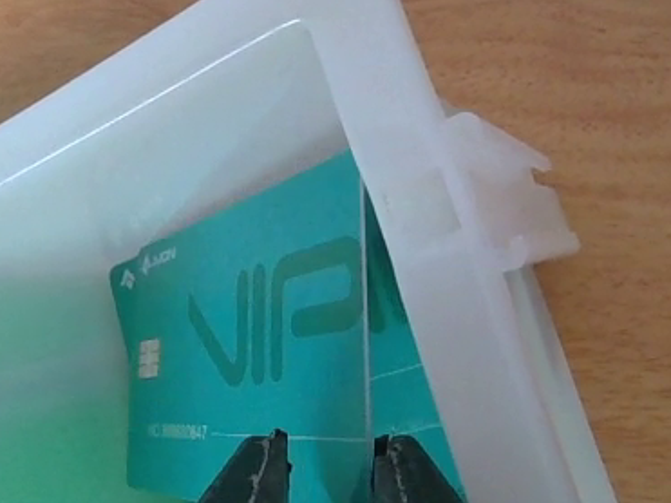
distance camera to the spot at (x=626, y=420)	14.0 centimetres.
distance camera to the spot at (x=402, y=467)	8.2 centimetres.
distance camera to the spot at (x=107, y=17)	19.6 centimetres.
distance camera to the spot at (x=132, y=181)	12.1 centimetres.
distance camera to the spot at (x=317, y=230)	12.4 centimetres.
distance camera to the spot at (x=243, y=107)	10.3 centimetres.
